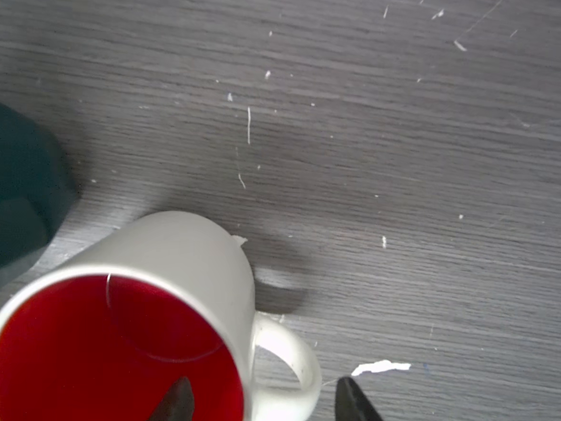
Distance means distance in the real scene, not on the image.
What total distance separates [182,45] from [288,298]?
5.25 inches

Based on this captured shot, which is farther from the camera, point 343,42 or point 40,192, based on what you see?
point 343,42

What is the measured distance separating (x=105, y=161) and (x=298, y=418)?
142 mm

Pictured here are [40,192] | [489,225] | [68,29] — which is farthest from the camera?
[489,225]

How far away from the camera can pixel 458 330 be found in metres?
0.186

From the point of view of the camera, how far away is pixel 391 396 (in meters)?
0.192

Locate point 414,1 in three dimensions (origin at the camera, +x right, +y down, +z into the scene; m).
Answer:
(0.063, -0.093, 0.154)

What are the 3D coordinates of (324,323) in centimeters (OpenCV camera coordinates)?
(2.5, 6.0, 18.3)

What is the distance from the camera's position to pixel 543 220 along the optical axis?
17.6 centimetres

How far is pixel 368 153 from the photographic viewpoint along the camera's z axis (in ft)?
0.546

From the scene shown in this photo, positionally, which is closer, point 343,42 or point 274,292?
point 343,42

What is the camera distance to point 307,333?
0.602 ft

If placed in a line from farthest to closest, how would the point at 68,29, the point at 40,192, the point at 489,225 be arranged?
the point at 489,225, the point at 68,29, the point at 40,192

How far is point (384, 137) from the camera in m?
0.165

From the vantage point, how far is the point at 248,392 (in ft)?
0.305

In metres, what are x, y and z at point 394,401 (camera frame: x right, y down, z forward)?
(0.067, 0.105, 0.193)

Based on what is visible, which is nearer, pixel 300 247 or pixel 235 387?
pixel 235 387

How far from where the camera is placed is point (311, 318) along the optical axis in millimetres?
182

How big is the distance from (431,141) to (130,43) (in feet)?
0.512

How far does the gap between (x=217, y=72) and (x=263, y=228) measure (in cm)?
7.7

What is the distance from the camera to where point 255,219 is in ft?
0.559

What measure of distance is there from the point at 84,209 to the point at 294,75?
0.127 meters
